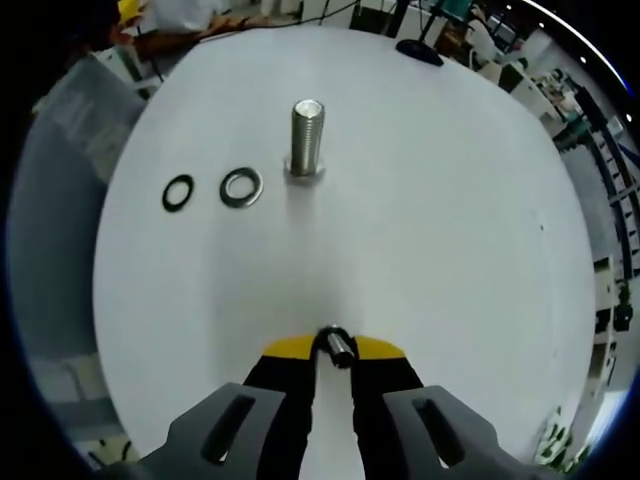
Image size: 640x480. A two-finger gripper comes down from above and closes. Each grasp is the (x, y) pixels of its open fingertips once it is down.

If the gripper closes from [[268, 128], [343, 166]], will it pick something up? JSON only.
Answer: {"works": true}

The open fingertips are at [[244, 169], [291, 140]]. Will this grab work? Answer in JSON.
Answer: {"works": false, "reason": "finger_hits_object"}

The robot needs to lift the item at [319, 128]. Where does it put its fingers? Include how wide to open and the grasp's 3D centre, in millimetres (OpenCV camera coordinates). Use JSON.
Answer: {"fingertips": [[278, 121], [336, 169]], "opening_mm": 58, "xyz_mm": [-14, -66, 127]}

